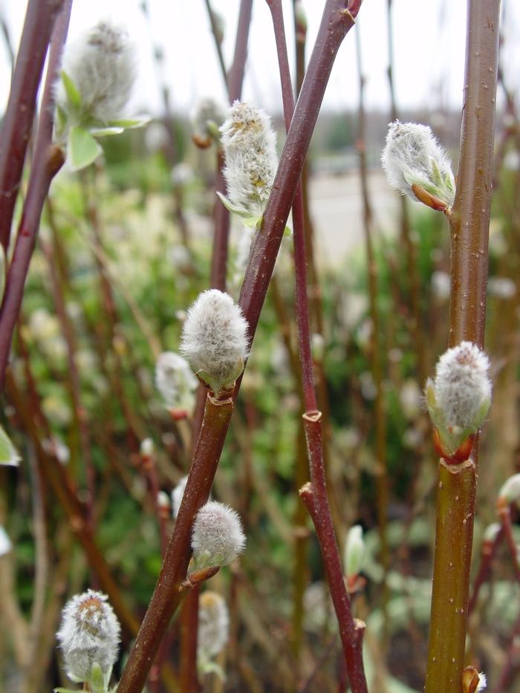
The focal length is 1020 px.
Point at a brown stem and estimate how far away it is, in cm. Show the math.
Pixel: (252, 312)
Endpoints: (133, 691), (341, 0)
Size in pixels = √((341 − 133)² + (691 − 0)²) = 722 px
Physical size ≈ 15.0 cm
Depth = focal length × physical size / size in pixels = 1020 × 15.0 / 722 = 21.2 cm
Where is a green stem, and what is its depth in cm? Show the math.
Pixel: (450, 576)
Endpoints: (443, 691), (459, 464)
Size in pixels = √((459 − 443)² + (691 − 464)²) = 228 px
Physical size ≈ 4.6 cm
Depth = focal length × physical size / size in pixels = 1020 × 4.6 / 228 = 20.6 cm
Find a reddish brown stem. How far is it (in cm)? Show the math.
Pixel: (313, 416)
Endpoints: (272, 0), (355, 691)
Size in pixels = √((355 − 272)² + (691 − 0)²) = 696 px
Physical size ≈ 15.5 cm
Depth = focal length × physical size / size in pixels = 1020 × 15.5 / 696 = 22.7 cm
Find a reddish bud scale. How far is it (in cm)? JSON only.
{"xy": [457, 452], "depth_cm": 20.3}
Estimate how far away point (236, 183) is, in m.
0.22
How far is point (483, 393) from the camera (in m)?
0.19
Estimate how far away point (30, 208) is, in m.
0.24
